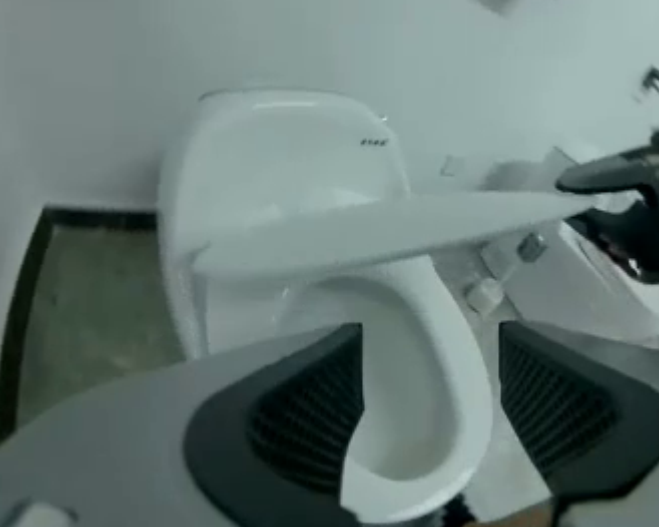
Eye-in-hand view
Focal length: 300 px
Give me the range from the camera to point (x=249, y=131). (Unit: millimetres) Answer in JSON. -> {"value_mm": 402}
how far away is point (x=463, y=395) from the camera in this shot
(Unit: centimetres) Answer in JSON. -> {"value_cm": 42.7}
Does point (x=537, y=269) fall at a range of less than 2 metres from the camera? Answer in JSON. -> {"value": true}
